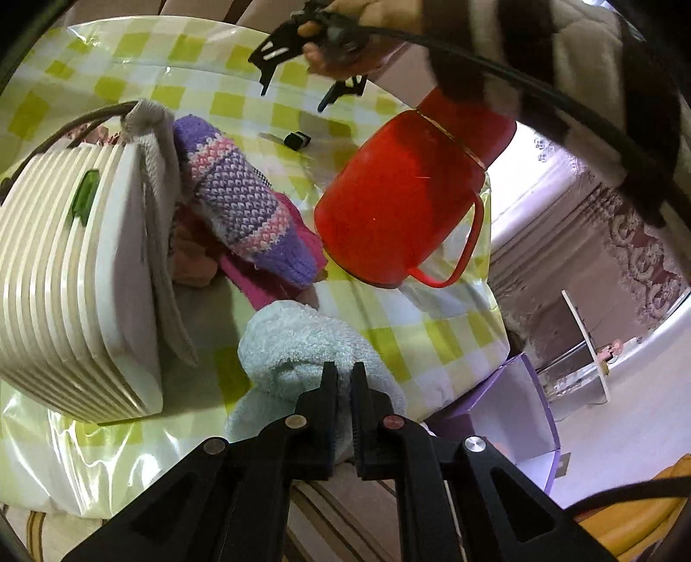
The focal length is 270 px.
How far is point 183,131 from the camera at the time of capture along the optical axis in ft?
0.317

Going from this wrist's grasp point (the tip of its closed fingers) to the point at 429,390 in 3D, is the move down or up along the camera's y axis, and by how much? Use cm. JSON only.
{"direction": "down", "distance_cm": 5.6}

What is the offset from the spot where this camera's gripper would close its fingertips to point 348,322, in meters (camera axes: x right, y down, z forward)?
(0.006, -0.013, 0.103)

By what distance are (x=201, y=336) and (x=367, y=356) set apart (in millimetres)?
109

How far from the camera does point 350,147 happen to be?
0.433 meters

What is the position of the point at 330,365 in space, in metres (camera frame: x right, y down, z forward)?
(-0.005, 0.029, 0.111)

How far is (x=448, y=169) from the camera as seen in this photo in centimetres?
19.0

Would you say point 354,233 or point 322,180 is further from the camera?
point 322,180

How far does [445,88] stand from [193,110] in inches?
14.91

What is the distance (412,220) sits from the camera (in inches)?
8.71

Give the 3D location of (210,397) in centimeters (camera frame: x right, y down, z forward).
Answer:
(-7.8, 6.0, 13.9)

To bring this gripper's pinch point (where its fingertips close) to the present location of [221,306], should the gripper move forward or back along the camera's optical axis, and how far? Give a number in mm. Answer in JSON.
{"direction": "forward", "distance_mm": 44}

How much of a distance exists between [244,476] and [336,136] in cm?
51.7

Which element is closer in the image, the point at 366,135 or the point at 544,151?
the point at 366,135

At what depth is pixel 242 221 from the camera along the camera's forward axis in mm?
128

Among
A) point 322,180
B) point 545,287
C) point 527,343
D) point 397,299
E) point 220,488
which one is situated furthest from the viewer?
point 527,343

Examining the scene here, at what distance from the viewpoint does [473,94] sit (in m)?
0.126

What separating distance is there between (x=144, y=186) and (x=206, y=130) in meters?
0.057

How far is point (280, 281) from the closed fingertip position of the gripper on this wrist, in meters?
0.092

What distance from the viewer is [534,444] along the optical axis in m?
0.380

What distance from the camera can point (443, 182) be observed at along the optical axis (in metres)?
0.196

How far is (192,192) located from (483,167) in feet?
0.753

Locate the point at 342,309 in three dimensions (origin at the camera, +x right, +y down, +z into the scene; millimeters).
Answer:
(1, 10, 238)

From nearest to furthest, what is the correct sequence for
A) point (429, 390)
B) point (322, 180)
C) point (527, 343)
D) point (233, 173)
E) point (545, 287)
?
point (233, 173) < point (429, 390) < point (322, 180) < point (545, 287) < point (527, 343)

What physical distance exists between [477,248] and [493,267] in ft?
3.945

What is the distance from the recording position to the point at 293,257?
0.152 m

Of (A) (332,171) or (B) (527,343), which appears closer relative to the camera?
(A) (332,171)
